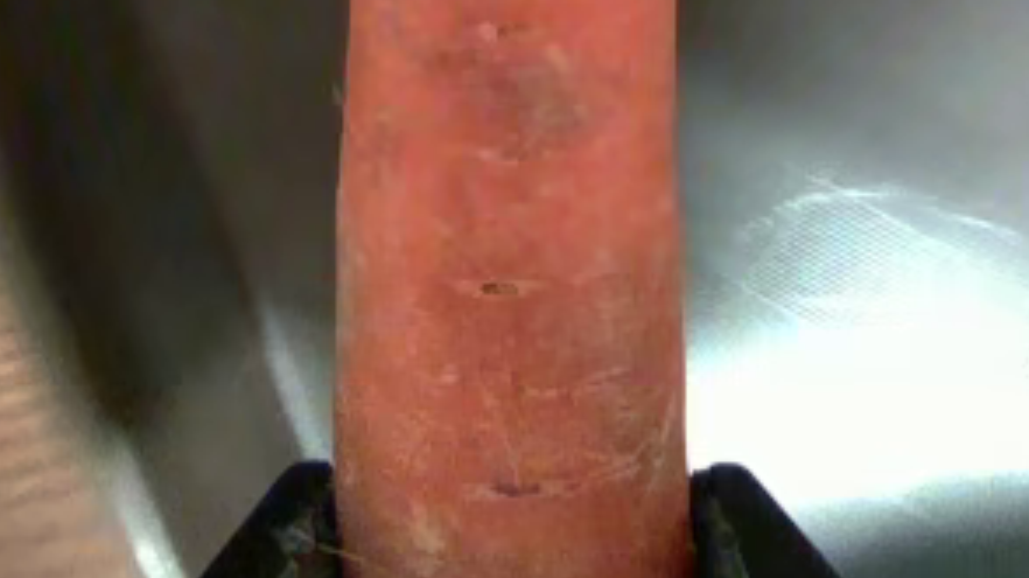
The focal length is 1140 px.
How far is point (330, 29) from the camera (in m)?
0.102
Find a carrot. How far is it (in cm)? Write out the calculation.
Location: (512, 467)
Edge pixels: (347, 120), (673, 114)
Apparent size = √((673 - 347)² + (120 - 114)²) = 326 px
Real size ≈ 2.3 cm
Distance from the camera = focal length · real size / apparent size = 1140 · 2.3 / 326 = 8.0 cm
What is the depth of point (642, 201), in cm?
7.8
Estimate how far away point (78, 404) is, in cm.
11.5
